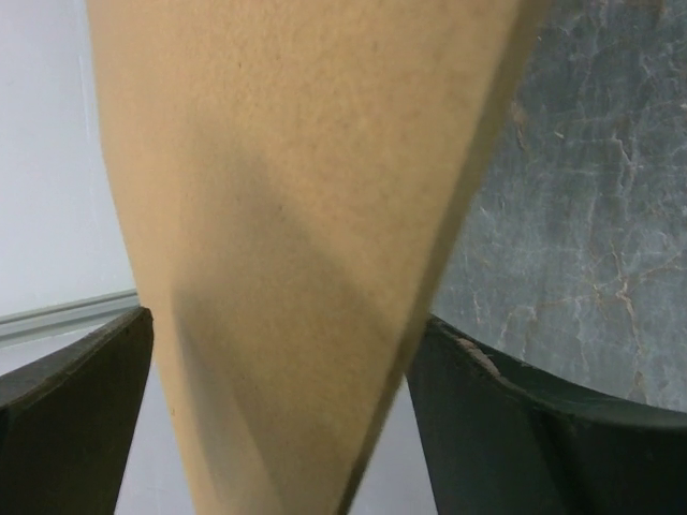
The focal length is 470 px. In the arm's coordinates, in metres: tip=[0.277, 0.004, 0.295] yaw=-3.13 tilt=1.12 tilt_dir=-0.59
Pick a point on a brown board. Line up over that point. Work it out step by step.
Brown board: pixel (303, 113)
Going straight down, the gripper lands at: (275, 317)
Error right in the picture ≈ 0.047 m
Error up in the picture ≈ 0.064 m
Picture right, in the arm's axes = (cos(yaw), sin(yaw)) = (cos(-3.13), sin(-3.13)) = (-1.000, -0.012)
Picture up, in the arm's axes = (-sin(yaw), cos(yaw)) = (0.012, -1.000)
Move = error right * picture right + error up * picture up = 0.047 * (-1.000, -0.012) + 0.064 * (0.012, -1.000) = (-0.046, -0.065) m
Goal = tip + move = (0.277, 0.004) + (-0.046, -0.065) = (0.231, -0.061) m
Length of the move = sqrt((-0.046)^2 + (-0.065)^2) = 0.080 m
Already lined up (within 0.02 m)? 0.080 >= 0.02, so no
